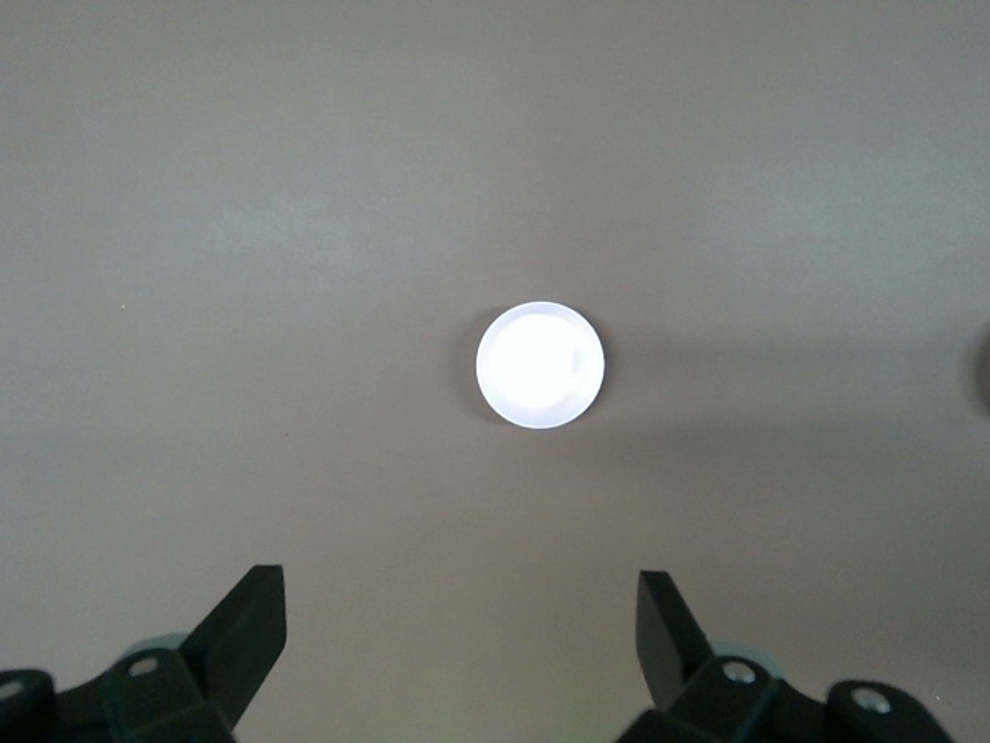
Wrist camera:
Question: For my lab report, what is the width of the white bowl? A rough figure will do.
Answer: 13 centimetres

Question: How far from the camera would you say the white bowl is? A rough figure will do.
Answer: 60 centimetres

